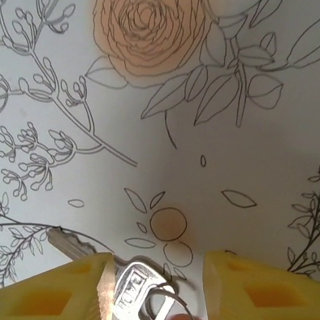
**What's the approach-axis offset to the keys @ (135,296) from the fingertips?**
0.8 cm.

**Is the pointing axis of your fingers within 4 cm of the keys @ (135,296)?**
Yes.

